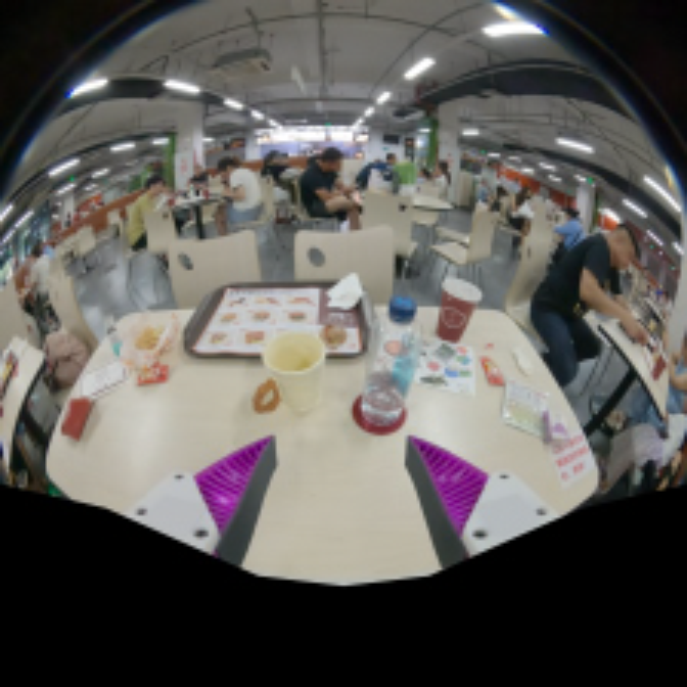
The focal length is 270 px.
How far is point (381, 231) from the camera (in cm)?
82.5
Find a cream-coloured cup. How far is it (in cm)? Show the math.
Position in the image: (295, 360)
Endpoints: (294, 332), (294, 409)
Size in the image = 409 − 332 = 77 px
Actual size ≈ 11.9 cm
Depth = focal length × actual size / size in the image = 270 × 11.9 / 77 = 41.7 cm
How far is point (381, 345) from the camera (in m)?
0.313
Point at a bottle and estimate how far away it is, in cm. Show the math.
Position in the image: (397, 338)
Endpoints: (368, 358), (414, 365)
Size in the image = √((414 − 368)² + (365 − 358)²) = 47 px
Actual size ≈ 5.6 cm
Depth = focal length × actual size / size in the image = 270 × 5.6 / 47 = 32.2 cm
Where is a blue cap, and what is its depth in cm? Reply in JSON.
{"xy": [403, 311], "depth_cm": 29.2}
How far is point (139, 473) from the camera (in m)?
0.288
